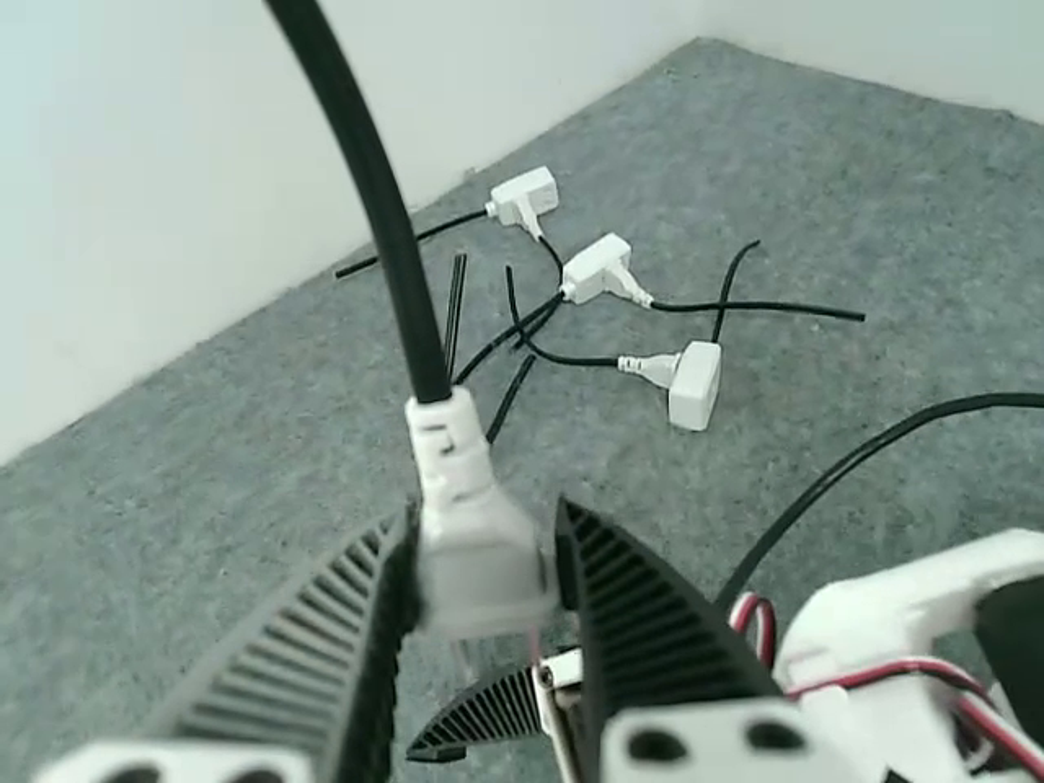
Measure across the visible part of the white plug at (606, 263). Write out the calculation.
True size: about 4.0 cm
Edge pixels: (606, 290), (608, 233)
Size in pixels = sqrt((608 - 606)^2 + (290 - 233)^2) = 57 px
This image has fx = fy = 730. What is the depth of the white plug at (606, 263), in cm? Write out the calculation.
Depth = focal length * true size / size in pixels = 730 * 4.0 / 57 = 51.2 cm
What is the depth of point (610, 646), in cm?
9.1
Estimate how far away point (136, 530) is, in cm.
43.3
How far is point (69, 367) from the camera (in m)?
0.490
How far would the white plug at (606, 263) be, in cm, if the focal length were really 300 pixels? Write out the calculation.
Depth = focal length * true size / size in pixels = 300 * 4.0 / 57 = 21.1 cm
